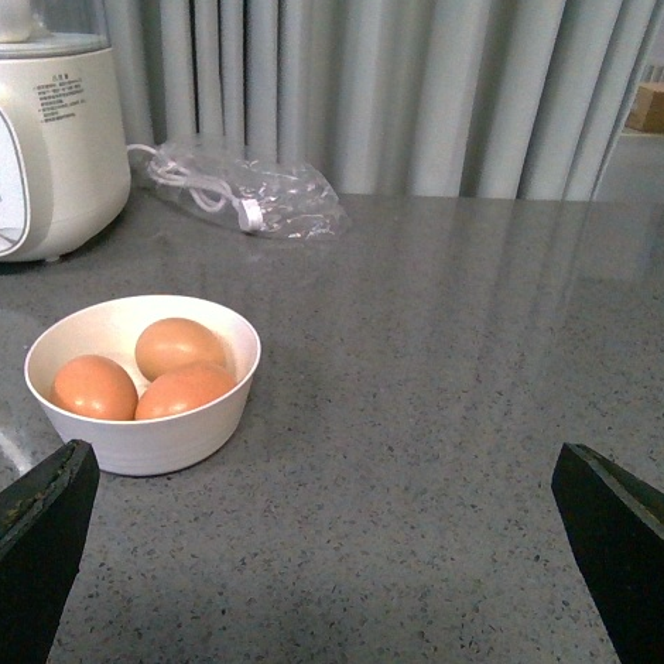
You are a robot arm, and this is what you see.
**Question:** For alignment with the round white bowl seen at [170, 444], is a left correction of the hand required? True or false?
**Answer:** True

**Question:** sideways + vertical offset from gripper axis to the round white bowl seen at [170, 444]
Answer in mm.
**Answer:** Aligning the claw with the round white bowl seen at [170, 444] in the gripper's own frame takes 54 millimeters left and 103 millimeters down.

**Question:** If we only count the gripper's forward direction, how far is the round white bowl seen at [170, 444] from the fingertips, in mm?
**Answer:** Moving straight along its axis, the tool tip reaches the level of the round white bowl seen at [170, 444] after 121 millimeters.

